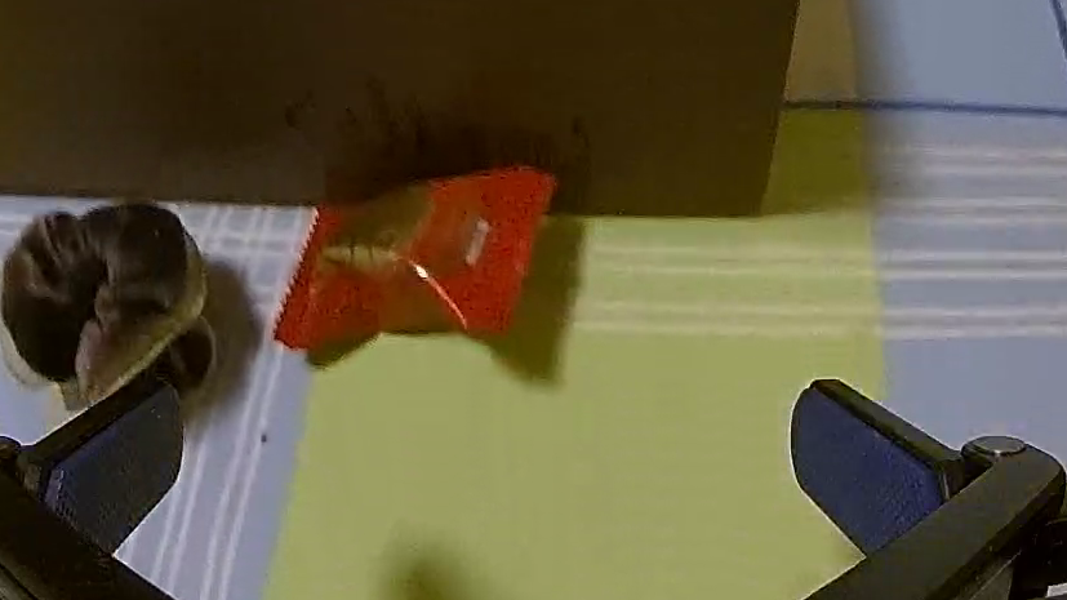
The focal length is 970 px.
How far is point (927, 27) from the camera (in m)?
0.286
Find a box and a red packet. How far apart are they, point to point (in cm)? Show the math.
Box: pixel (336, 30), depth ≈ 21.2 cm
Red packet: pixel (422, 257), depth ≈ 22.1 cm
Offset in the image plane ≈ 5.4 cm
Depth offset = 22.1 − 21.2 = 0.9 cm
Total distance = √(offset in the image plane² + depth offset²) = √(5.4² + 0.9²) = 5.5 cm
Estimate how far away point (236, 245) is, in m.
0.274
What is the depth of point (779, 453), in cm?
21.6
